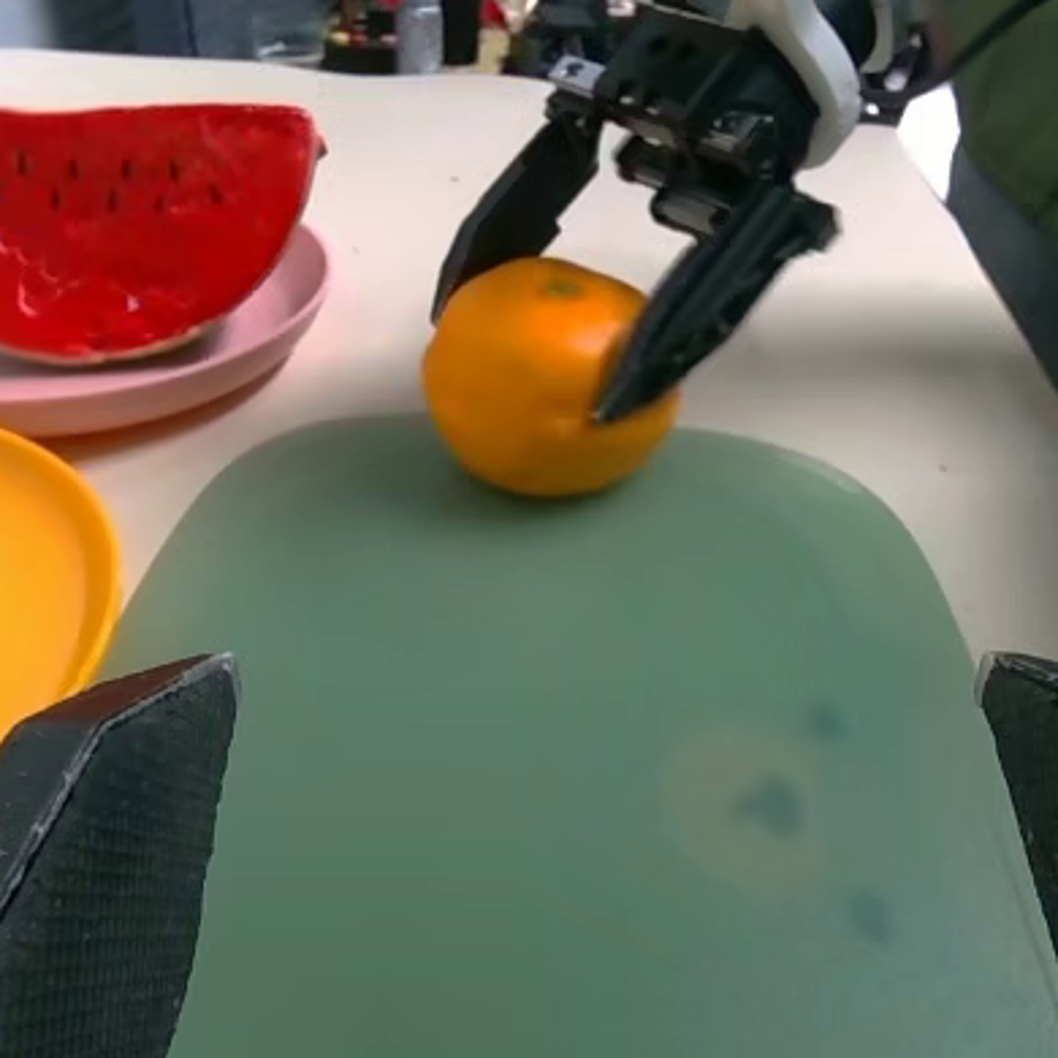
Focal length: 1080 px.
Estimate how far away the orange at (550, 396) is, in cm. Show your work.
True span ≈ 6.6 cm
Edge pixels: (504, 267), (585, 492)
Apparent span = √((585 - 504)² + (492 - 267)²) = 239 px
Depth = focal length × true span / apparent span = 1080 × 6.6 / 239 = 29.8 cm
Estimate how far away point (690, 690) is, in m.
0.25
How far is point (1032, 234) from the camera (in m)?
0.82
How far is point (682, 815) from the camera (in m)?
0.22
